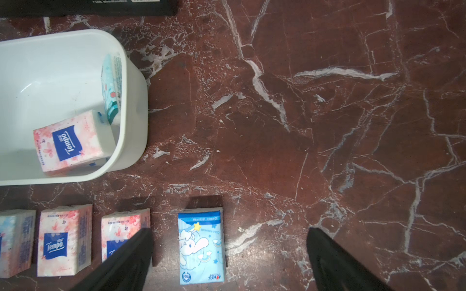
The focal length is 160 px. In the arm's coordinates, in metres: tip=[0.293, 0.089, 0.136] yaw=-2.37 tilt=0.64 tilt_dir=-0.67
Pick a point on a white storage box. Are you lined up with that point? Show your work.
White storage box: pixel (130, 101)
Spot straight below the gripper: (238, 200)
Error right in the picture ≈ -0.121 m
Error up in the picture ≈ 0.108 m
Picture right, in the arm's axes = (cos(yaw), sin(yaw)) = (cos(-2.37), sin(-2.37)) = (-0.717, -0.697)
Picture up, in the arm's axes = (-sin(yaw), cos(yaw)) = (0.697, -0.717)
Move = error right · picture right + error up · picture up = -0.121 · (-0.717, -0.697) + 0.108 · (0.697, -0.717) = (0.162, 0.007) m
Goal = tip + move = (0.293, 0.089) + (0.162, 0.007) = (0.455, 0.096) m
Distance to move = √(0.162² + 0.007²) = 0.162 m
Lined up (within 0.02 m)? 0.162 ≥ 0.02, so no
